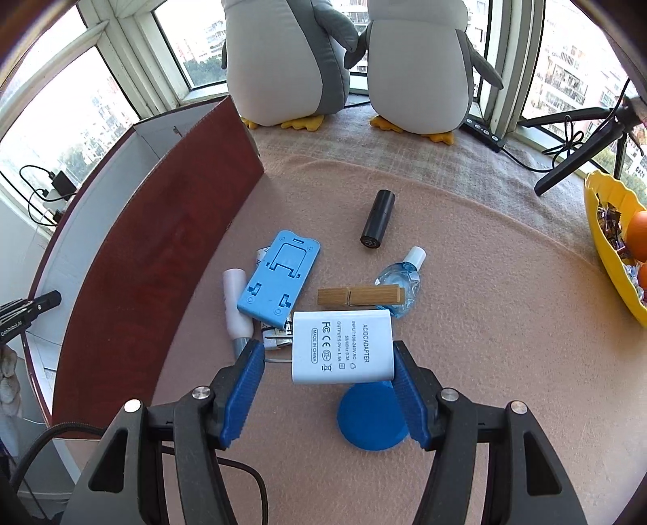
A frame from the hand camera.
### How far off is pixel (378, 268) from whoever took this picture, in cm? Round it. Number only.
19

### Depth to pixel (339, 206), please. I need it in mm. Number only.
218

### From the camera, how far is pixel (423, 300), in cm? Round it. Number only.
17

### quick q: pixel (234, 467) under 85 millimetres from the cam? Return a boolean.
false

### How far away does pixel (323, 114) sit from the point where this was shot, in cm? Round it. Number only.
28

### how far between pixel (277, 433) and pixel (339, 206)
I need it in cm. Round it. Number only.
19

